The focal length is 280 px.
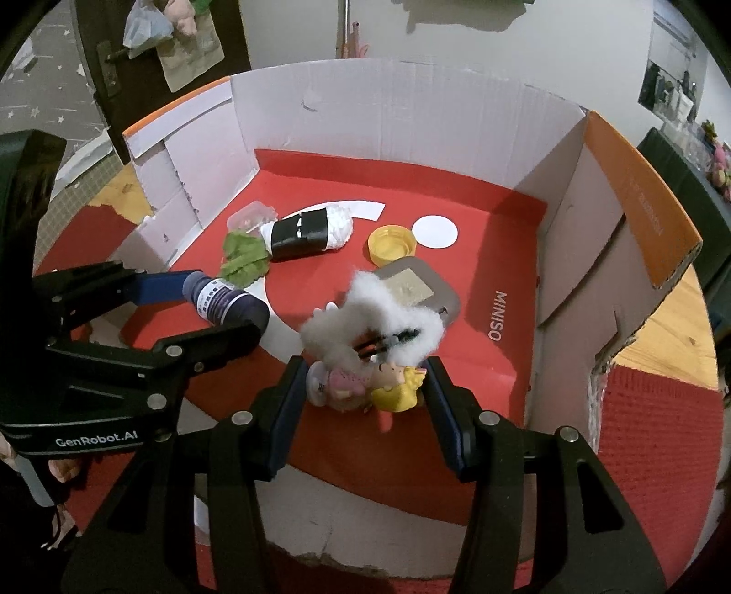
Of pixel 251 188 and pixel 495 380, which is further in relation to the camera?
pixel 251 188

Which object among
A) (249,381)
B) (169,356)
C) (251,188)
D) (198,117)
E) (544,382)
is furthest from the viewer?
(251,188)

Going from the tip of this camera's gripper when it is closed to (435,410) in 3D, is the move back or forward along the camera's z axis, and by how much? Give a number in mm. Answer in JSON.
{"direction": "back", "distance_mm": 35}

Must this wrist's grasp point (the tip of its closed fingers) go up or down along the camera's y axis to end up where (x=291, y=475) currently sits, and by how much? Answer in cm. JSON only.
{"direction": "down", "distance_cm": 4.9}

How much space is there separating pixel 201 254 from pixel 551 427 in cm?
25.0

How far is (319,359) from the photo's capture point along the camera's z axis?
0.130m

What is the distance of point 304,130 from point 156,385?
0.216 m

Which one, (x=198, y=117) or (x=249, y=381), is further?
(x=198, y=117)

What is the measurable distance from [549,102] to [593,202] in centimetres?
6.9

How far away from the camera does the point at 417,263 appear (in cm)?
15.6

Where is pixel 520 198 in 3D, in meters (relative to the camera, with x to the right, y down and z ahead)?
(0.114, -0.071, 0.175)

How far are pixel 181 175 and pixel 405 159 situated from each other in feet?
0.586

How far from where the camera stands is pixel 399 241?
0.583 ft

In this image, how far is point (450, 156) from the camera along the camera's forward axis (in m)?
0.178

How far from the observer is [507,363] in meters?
0.135

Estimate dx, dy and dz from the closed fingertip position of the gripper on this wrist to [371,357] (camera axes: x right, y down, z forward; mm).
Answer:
(2, -9, -6)

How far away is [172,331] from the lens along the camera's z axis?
6.10 inches

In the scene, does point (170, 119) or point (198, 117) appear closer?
point (170, 119)

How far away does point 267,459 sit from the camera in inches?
2.56

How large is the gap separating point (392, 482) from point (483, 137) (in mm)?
208

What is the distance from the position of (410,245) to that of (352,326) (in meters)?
0.073

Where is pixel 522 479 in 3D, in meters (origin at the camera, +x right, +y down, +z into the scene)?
(0.038, 0.045, 0.049)

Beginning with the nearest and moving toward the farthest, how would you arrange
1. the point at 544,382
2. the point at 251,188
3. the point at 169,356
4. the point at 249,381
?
1. the point at 169,356
2. the point at 544,382
3. the point at 249,381
4. the point at 251,188

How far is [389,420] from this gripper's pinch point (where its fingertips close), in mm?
25

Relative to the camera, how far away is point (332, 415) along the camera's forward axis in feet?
0.414

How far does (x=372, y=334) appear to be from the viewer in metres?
0.127

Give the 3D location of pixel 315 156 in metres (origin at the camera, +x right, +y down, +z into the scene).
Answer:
(-0.042, -0.120, 0.218)
